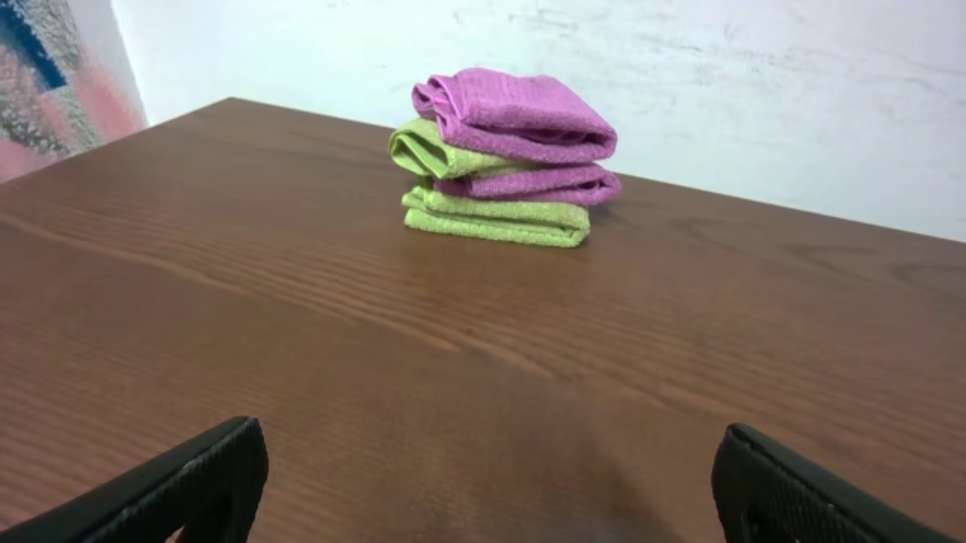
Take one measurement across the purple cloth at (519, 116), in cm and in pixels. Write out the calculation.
True span ~ 16.2 cm
Endpoints: (414, 104), (612, 127)
Apparent span = sqrt((612 - 414)**2 + (127 - 104)**2) = 199 px
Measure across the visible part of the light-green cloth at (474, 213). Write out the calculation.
True span ~ 16.4 cm
Endpoints: (402, 201), (588, 232)
Apparent span = sqrt((588 - 402)**2 + (232 - 201)**2) = 189 px
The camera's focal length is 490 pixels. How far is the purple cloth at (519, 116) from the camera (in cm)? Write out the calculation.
Depth = focal length * true span / apparent span = 490 * 16.2 / 199 = 39.9 cm
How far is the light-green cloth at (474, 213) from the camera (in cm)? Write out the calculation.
Depth = focal length * true span / apparent span = 490 * 16.4 / 189 = 42.5 cm
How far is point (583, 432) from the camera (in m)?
0.28
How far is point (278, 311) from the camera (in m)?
0.34
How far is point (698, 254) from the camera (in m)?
0.45
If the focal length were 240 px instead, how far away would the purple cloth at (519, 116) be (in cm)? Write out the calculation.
Depth = focal length * true span / apparent span = 240 * 16.2 / 199 = 19.5 cm
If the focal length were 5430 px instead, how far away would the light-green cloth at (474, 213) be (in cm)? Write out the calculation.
Depth = focal length * true span / apparent span = 5430 * 16.4 / 189 = 471.2 cm
